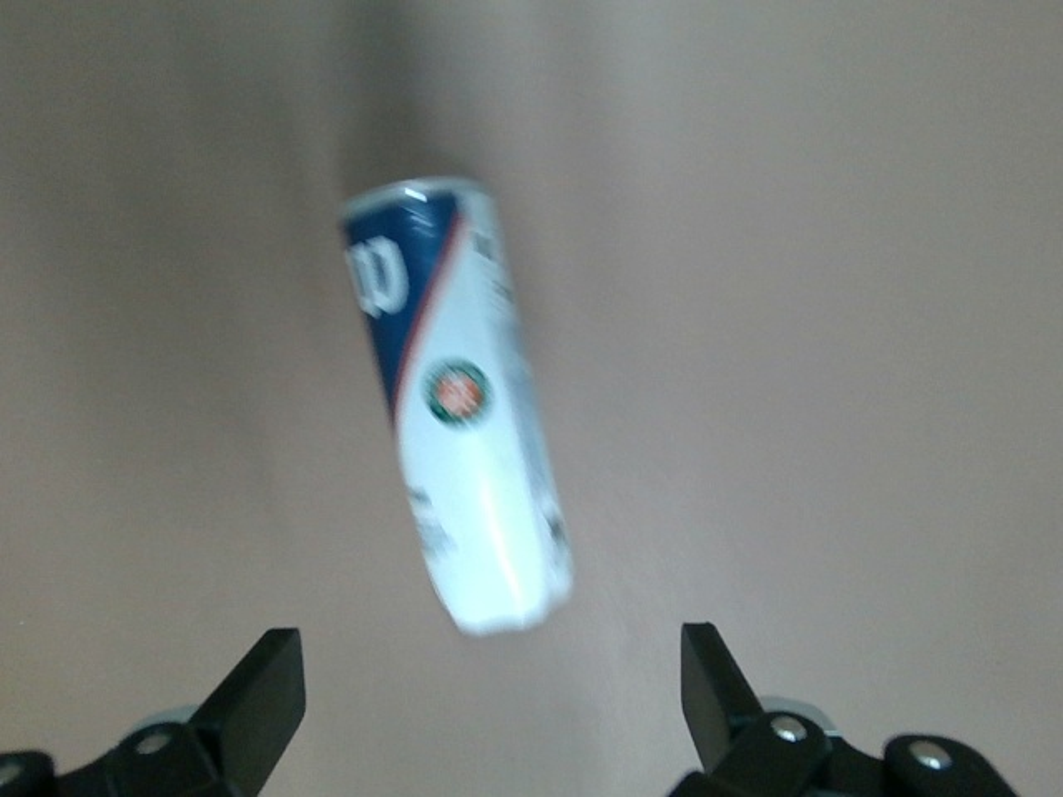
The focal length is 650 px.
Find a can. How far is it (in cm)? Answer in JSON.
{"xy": [426, 258], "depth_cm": 25.4}
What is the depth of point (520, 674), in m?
0.38
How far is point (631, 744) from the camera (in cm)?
38.9
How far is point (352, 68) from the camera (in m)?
0.34
